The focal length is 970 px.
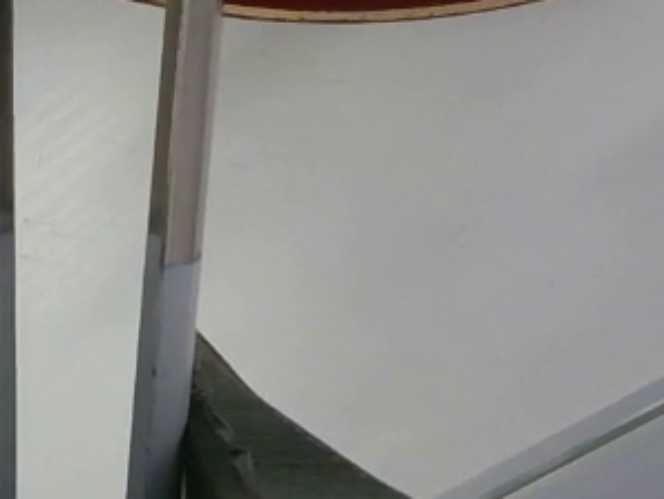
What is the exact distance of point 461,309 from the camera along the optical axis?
27.0 cm

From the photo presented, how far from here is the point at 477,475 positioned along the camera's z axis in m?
0.32

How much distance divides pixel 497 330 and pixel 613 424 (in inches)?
2.49

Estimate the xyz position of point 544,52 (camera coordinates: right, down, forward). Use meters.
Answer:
(0.043, -0.042, 0.223)

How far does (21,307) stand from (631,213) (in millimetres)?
152

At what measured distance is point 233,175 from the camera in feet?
0.73

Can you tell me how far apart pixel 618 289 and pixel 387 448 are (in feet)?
0.26

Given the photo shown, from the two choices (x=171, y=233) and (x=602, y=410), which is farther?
(x=602, y=410)

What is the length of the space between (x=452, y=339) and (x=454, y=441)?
4.5 centimetres

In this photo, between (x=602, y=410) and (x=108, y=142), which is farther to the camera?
(x=602, y=410)

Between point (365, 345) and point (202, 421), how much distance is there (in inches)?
6.71

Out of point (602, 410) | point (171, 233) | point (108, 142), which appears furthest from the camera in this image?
point (602, 410)

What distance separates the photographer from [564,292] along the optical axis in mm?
274

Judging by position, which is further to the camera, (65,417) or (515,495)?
(515,495)

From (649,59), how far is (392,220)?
0.06 metres

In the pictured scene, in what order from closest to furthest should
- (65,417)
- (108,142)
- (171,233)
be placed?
(171,233)
(108,142)
(65,417)

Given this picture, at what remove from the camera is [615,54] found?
22.9 cm

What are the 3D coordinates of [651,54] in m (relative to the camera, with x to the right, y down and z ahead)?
(0.066, -0.042, 0.231)

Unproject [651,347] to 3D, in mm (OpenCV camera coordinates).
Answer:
(85, 27, 298)

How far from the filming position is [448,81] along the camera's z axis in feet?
0.73

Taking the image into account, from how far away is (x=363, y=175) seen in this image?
0.761ft

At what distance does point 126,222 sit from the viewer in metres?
0.22

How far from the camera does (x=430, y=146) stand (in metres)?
0.23
